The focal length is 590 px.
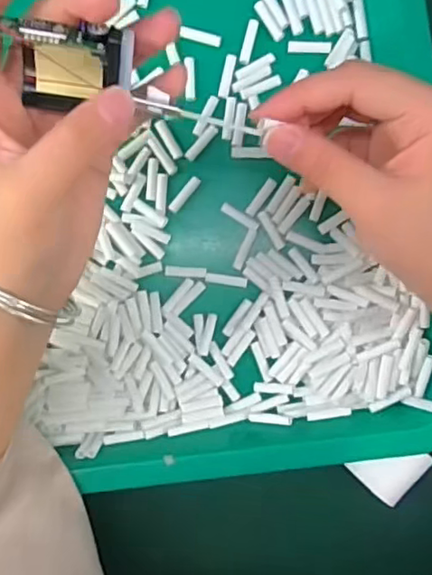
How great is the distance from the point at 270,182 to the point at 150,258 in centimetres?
7.7

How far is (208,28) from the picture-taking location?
1.039 feet

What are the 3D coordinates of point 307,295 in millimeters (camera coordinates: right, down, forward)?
(48, 4, 311)

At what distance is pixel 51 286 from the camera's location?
23.9 cm

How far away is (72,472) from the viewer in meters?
0.30

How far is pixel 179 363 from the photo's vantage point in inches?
12.47

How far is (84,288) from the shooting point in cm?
31.7

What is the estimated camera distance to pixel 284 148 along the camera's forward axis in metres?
0.23

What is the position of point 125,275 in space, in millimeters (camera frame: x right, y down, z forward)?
(-50, -7, 320)

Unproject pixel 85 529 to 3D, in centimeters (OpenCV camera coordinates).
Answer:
(-6.6, 12.1, 29.4)

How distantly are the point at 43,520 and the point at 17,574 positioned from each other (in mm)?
25

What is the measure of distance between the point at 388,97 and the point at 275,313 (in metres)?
0.13

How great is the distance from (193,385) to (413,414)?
0.11 m

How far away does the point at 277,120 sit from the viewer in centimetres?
23.2

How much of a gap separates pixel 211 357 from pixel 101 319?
0.06 metres

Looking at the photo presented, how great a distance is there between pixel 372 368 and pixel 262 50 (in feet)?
0.58

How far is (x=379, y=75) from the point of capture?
0.721 ft

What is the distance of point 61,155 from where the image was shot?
0.652 ft
